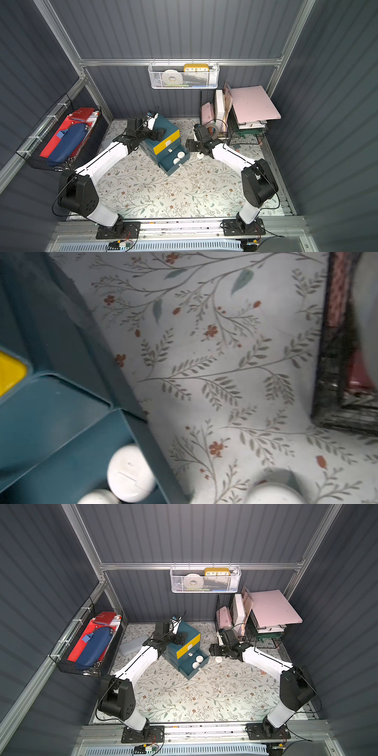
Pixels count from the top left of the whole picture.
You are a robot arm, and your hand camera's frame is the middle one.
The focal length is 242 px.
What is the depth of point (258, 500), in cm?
18.8
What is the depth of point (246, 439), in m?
0.219
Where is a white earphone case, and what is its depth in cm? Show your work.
Pixel: (130, 475)
Edge pixels: (117, 451), (141, 500)
Span in pixels = sqrt((141 - 117)^2 + (500 - 451)^2) = 55 px
Real span: about 4.7 cm
Depth = focal length * real span / span in pixels = 242 * 4.7 / 55 = 20.7 cm
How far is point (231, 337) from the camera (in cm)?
24.5
